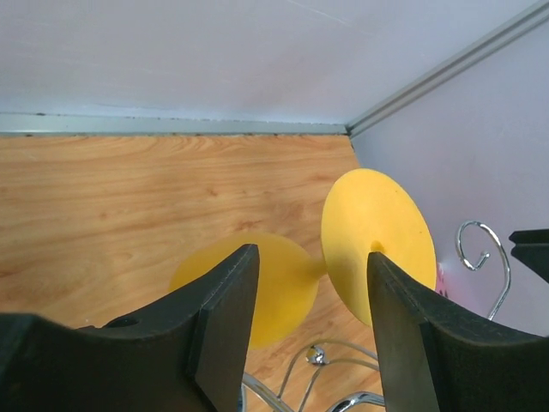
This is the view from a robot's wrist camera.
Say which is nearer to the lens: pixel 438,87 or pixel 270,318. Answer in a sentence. Pixel 270,318 is nearer.
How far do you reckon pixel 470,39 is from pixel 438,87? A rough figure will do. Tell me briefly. 11cm or so.
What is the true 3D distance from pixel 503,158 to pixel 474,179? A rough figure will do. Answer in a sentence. They're about 7cm apart.
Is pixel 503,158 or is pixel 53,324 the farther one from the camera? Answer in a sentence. Pixel 503,158 is further away.
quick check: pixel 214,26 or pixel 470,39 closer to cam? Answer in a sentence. Pixel 214,26 is closer to the camera.
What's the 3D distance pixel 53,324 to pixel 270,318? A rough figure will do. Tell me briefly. Around 17cm, point to point.
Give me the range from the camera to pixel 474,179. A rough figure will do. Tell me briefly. Roughly 70cm.
